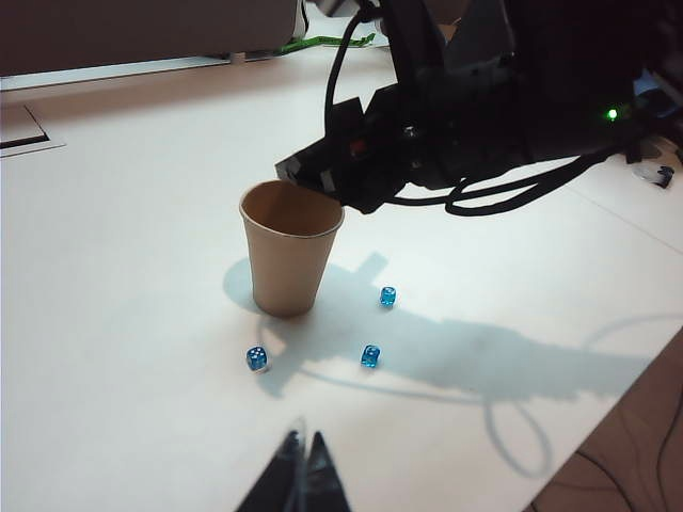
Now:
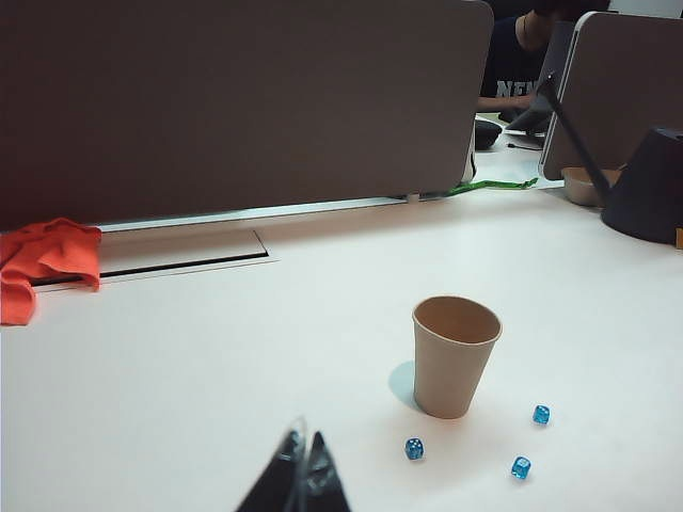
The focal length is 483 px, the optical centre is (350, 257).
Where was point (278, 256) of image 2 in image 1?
[61, 140]
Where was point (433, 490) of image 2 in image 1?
[281, 399]
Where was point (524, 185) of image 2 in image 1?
[361, 41]
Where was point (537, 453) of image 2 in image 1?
[385, 337]
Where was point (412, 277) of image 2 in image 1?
[243, 157]
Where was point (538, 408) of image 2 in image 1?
[384, 289]
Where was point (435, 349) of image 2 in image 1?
[272, 246]
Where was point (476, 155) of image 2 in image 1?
[307, 5]
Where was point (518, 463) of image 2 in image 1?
[367, 351]
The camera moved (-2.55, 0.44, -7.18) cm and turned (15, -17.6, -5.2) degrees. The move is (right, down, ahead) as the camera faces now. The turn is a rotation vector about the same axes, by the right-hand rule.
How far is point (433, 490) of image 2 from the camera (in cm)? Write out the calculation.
In image 1: (281, 399)
Lens distortion: small
With the camera's turn undone = (281, 399) rotated by (-15, 17.6, 5.2) degrees = (411, 551)
Shift in y = 551 - 490 = 61 px
Pixels from centre = 551 - 257 = 294 px
Depth = (focal length × move down - pixels from centre × move ahead) / shift = (483 × 0.44 - 294 × (-7.18)) / 61 = (212.52 - (-2110.92)) / 61 = 2323.44 / 61 = 38.1 cm
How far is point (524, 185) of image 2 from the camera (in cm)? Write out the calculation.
In image 1: (361, 41)
Lens distortion: small
With the camera's turn undone = (361, 41) rotated by (-15, 17.6, 5.2) degrees = (523, 181)
Shift in y = 181 - 185 = -4 px, too small to triangulate
Depth ≈ 103.1 cm
